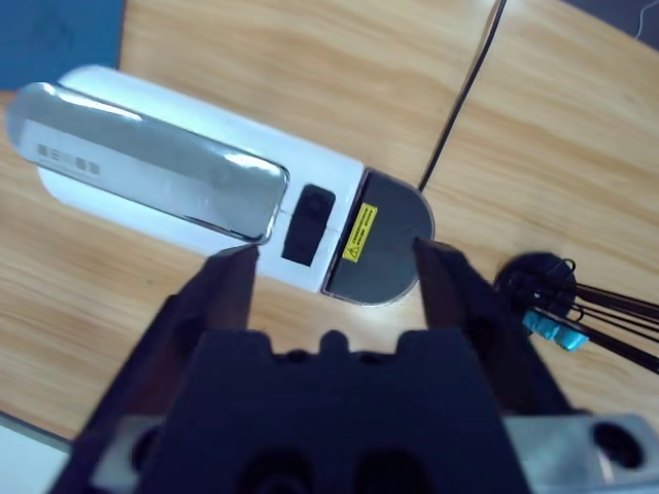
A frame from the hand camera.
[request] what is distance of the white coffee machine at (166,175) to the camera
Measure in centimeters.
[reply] 17.6 centimeters
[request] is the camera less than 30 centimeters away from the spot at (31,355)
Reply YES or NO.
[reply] NO
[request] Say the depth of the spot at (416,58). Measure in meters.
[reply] 0.374 meters
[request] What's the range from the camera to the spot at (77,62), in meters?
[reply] 0.367 meters
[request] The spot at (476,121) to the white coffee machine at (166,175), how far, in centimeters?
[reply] 36.6 centimeters
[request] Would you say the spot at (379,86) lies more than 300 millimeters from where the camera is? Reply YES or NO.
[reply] YES
